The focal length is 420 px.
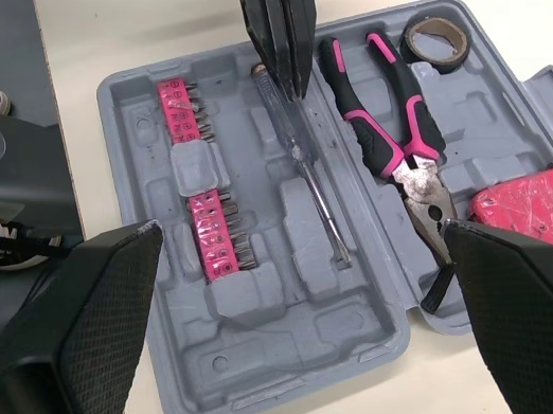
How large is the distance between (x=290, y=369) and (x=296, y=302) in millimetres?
31

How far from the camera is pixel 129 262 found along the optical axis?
80mm

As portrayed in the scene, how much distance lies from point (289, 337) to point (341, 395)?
36mm

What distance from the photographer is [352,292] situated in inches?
8.14

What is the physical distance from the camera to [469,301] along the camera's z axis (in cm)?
9.2

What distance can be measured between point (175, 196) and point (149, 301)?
13.7cm

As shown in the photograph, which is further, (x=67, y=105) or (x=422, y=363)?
(x=67, y=105)

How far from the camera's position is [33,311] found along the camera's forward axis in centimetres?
6.1

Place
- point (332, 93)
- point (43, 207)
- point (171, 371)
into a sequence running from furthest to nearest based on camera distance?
point (43, 207)
point (332, 93)
point (171, 371)

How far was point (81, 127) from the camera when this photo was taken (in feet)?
0.818

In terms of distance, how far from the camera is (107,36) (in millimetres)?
276

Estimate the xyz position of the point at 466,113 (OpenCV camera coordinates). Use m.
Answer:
(0.118, -0.058, 0.254)

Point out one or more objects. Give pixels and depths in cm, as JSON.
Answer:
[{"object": "pliers", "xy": [424, 133], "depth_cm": 23.5}, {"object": "cream table", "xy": [102, 14], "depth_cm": 28.3}, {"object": "tape roll", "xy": [438, 42], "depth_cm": 27.4}, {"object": "pink tape measure", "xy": [534, 215], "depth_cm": 21.7}, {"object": "grey tool case", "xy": [284, 334], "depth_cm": 20.0}, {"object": "screwdriver", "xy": [306, 167], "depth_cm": 22.8}]

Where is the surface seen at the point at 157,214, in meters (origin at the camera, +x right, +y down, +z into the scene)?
(-0.064, 0.004, 0.222)

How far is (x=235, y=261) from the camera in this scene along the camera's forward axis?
207 millimetres

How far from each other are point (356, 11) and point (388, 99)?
84 millimetres

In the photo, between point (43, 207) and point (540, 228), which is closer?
point (540, 228)

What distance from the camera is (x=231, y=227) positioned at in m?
0.219
